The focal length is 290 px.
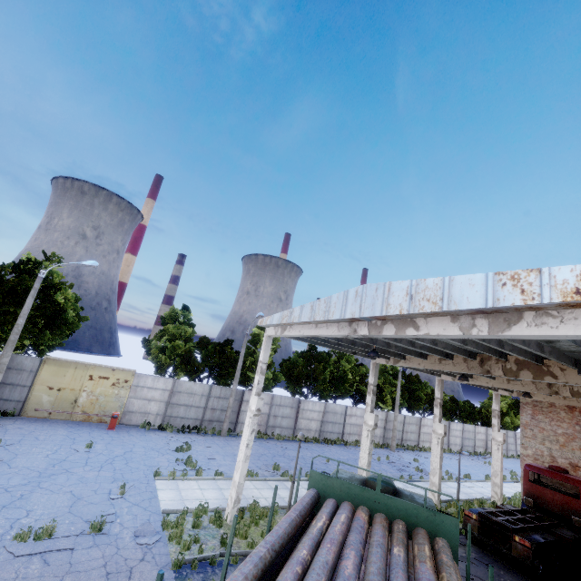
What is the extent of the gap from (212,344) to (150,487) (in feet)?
50.5

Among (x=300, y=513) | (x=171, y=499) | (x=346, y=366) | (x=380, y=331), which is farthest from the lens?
(x=346, y=366)

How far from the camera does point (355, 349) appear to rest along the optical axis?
14734mm

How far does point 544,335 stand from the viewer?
4.62 m

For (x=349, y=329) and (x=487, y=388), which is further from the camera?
(x=487, y=388)

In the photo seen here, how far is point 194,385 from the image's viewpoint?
24.1 m

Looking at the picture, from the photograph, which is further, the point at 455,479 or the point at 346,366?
the point at 346,366

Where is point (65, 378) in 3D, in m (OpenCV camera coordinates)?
(-15.64, 6.10, 20.22)

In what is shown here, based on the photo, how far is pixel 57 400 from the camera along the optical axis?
19859 millimetres

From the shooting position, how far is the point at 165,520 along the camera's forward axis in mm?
10312

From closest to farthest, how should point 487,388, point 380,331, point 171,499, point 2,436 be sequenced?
point 380,331, point 171,499, point 2,436, point 487,388

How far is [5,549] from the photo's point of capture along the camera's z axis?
8.11m

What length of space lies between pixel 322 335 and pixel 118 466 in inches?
517

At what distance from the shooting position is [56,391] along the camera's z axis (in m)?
19.9

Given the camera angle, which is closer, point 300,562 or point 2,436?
point 300,562

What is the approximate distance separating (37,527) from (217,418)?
629 inches

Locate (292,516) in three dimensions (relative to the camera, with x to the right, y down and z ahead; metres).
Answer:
(0.04, 4.30, 5.52)

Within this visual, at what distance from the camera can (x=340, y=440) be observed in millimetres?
30391

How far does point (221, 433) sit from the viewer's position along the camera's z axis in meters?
23.8

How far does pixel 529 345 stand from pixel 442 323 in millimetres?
3615

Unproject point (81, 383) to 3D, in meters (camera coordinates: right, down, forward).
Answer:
(-14.83, 6.60, 20.59)

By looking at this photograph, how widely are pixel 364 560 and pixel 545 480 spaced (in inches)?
884

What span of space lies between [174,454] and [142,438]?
317 centimetres
